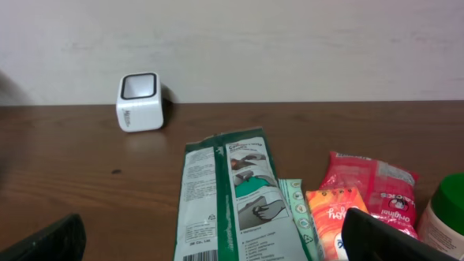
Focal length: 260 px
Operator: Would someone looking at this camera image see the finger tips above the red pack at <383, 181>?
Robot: No.
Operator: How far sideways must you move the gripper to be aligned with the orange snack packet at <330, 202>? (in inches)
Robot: Roughly 4.7 inches right for the orange snack packet at <330, 202>.
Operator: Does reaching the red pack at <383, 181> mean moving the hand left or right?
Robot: Right, as far as I can tell.
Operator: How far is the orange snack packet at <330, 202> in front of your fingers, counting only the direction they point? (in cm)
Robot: Roughly 13.6 centimeters ahead of the tips.
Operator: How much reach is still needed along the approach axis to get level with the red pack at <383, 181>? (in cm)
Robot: About 17.7 centimeters along the axis.
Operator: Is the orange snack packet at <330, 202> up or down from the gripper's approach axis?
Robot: To aim directly at the orange snack packet at <330, 202>, the end effector must shift, in its own frame, down.
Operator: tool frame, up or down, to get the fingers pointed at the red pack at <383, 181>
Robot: For pointing at the red pack at <383, 181>, the required vertical shift in the end effector's frame is down.
